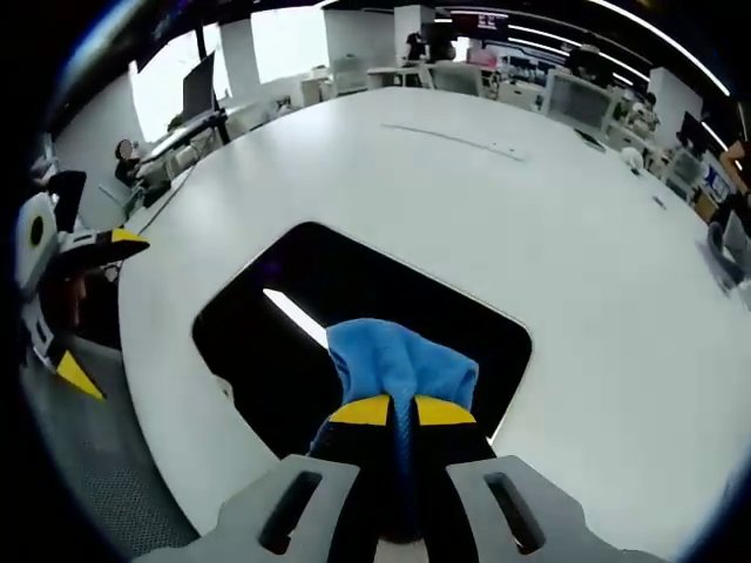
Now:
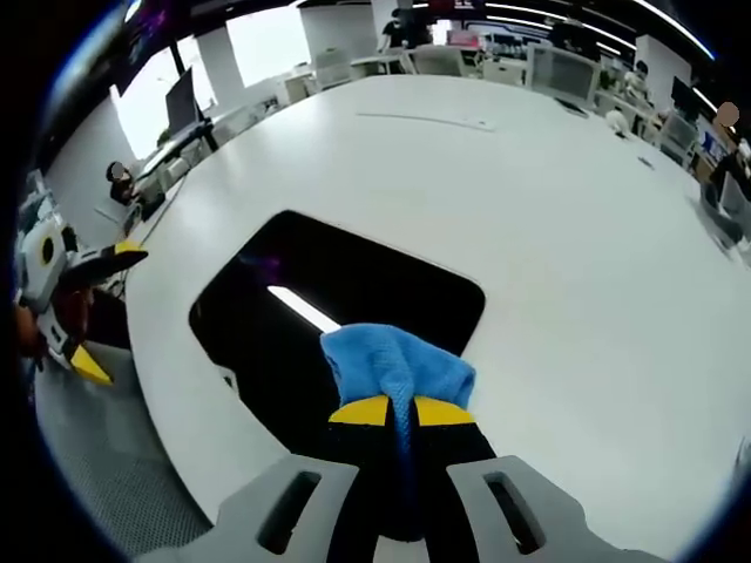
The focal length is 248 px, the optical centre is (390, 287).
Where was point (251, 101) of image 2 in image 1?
[265, 98]
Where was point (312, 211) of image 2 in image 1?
[332, 223]
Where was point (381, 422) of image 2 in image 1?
on the gripper
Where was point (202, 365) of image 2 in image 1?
[200, 376]
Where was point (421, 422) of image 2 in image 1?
on the gripper
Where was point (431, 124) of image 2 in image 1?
[453, 144]
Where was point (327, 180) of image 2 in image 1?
[348, 190]
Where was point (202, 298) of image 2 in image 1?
[207, 309]
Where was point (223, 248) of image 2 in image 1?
[231, 251]
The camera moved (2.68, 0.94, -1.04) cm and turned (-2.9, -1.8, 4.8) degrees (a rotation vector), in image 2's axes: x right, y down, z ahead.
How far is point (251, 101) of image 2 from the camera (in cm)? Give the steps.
Match in image 1: (265, 98)
Lens distortion: too large to triangulate
Depth ~ 320.2 cm
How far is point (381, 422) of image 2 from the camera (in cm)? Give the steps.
Match in image 1: it moves with the camera, so can't triangulate
Depth ~ 8.2 cm
